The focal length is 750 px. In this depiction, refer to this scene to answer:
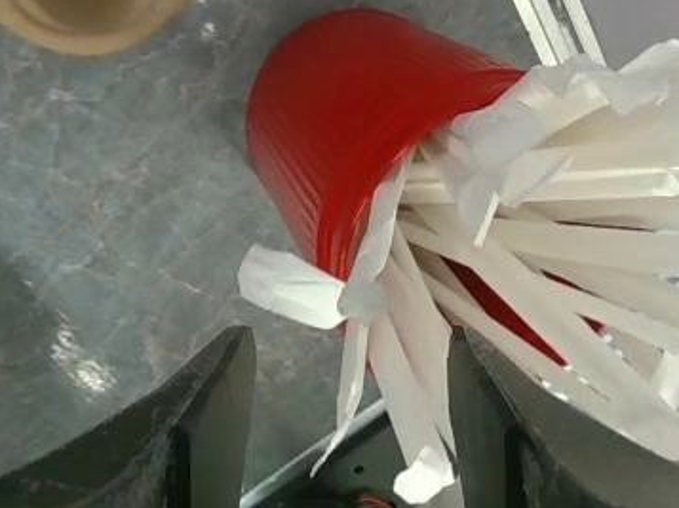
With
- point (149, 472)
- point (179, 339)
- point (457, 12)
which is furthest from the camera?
point (179, 339)

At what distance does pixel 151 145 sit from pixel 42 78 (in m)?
0.052

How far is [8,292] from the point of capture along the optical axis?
34.4cm

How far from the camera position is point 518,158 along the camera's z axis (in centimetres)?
13.5

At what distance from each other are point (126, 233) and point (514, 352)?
0.197 metres

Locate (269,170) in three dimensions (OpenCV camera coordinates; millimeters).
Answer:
(-28, -34, 301)

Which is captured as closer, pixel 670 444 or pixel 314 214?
pixel 670 444

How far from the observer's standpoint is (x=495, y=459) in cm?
9.6

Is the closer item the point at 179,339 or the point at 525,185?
the point at 525,185

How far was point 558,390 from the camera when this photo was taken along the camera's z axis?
217mm

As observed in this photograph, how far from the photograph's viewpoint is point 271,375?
0.405m

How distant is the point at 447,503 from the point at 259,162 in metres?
0.281

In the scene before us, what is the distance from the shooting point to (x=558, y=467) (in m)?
0.078

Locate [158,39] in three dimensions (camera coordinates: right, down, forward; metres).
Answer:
(-0.077, -0.091, 0.315)

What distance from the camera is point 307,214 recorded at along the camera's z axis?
0.237 m

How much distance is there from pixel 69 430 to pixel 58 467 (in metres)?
0.327

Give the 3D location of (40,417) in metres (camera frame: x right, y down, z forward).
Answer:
(-0.149, 0.082, 0.376)

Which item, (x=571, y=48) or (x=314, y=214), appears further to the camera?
(x=571, y=48)

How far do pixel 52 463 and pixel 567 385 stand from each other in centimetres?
16.1

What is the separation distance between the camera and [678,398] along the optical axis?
20.3 centimetres

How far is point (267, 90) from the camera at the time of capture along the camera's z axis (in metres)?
0.313

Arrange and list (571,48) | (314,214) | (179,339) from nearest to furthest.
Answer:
(314,214), (179,339), (571,48)

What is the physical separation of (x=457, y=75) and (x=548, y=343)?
0.086 meters
